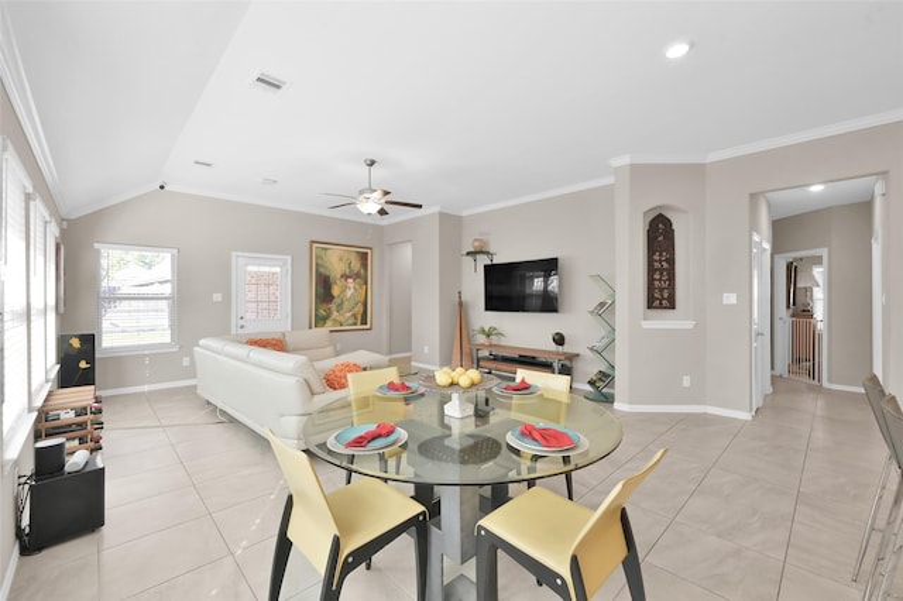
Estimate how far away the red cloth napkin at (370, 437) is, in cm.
153.7
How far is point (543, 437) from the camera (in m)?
1.50
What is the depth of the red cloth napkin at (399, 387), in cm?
223.0
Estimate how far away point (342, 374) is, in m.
3.55
